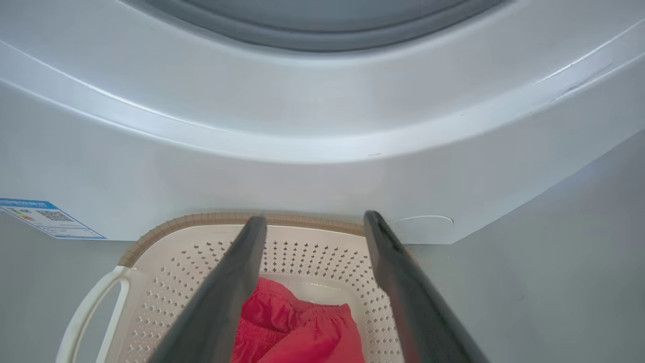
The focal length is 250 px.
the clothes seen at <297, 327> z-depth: 0.25 m
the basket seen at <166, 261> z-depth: 0.23 m
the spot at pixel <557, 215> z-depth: 0.47 m
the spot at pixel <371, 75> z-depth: 0.14 m
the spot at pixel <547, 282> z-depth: 0.38 m
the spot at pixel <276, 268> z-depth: 0.31 m
